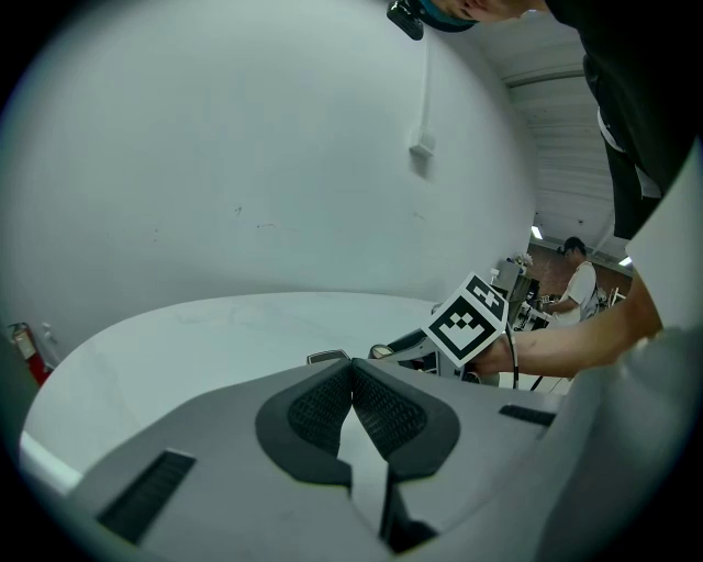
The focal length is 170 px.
Between the spot at (x=215, y=350) and the spot at (x=212, y=311), the one that comes first in depth is the spot at (x=215, y=350).
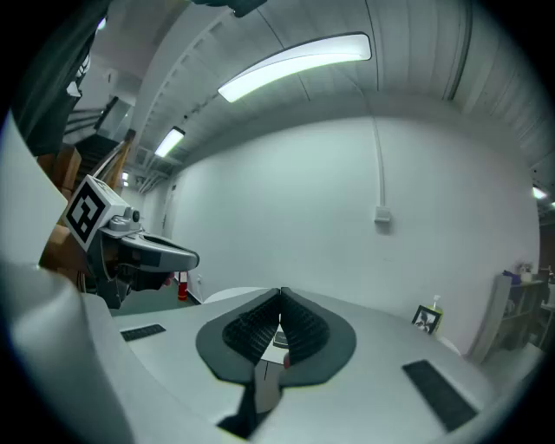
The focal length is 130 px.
Between the spot at (x=336, y=231) and the spot at (x=225, y=183), the one that comes first in depth is the spot at (x=336, y=231).
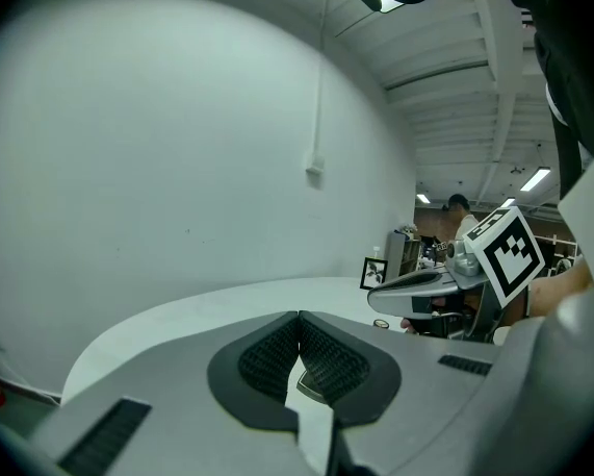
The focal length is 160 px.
Between the spot at (x=209, y=110) and the spot at (x=331, y=262), the one that comes first in depth is the spot at (x=209, y=110).
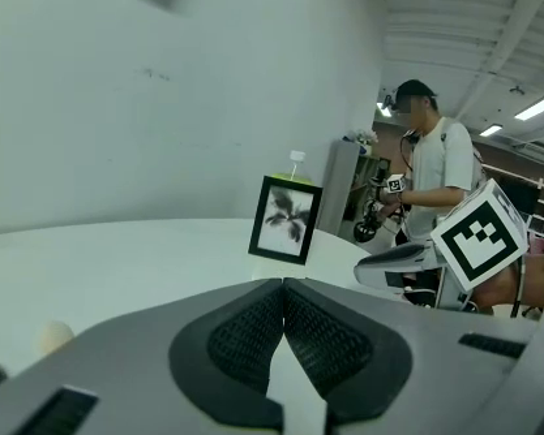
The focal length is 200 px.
Between the spot at (x=298, y=141) and the spot at (x=140, y=73), the one that comes first in depth is the spot at (x=140, y=73).
